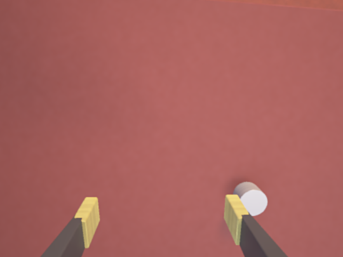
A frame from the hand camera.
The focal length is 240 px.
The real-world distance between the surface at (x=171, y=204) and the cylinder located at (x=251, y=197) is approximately 10.0 centimetres.
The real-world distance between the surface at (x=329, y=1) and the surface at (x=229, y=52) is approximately 105.6 centimetres.
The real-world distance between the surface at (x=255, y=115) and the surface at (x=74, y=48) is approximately 22.4 centimetres.
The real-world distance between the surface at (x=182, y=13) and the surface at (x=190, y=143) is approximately 14.7 centimetres.
